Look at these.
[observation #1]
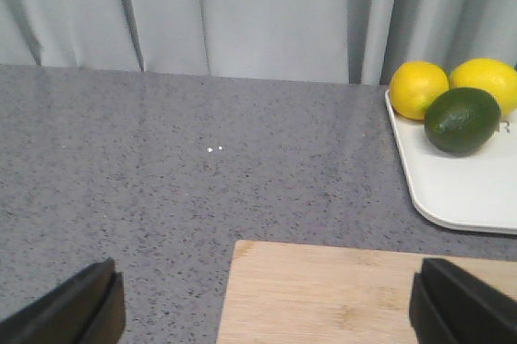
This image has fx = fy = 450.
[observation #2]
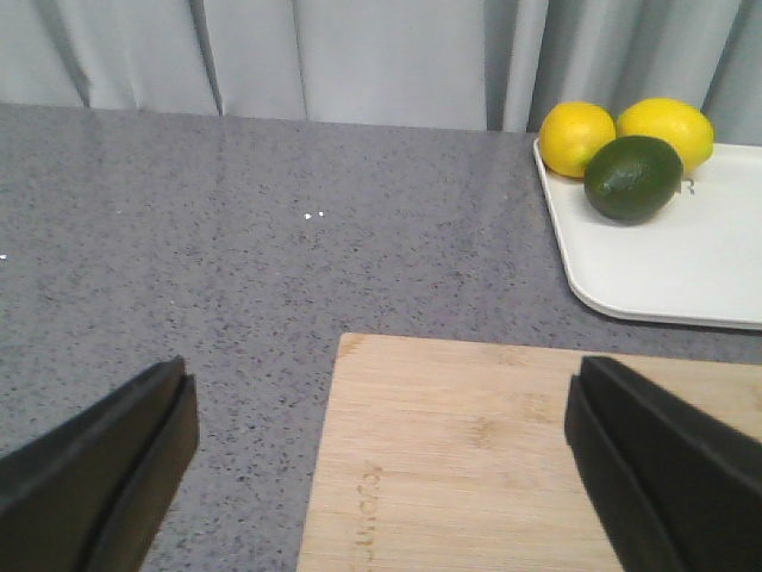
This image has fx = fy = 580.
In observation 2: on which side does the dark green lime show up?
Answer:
right
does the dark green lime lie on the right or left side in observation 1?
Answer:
right
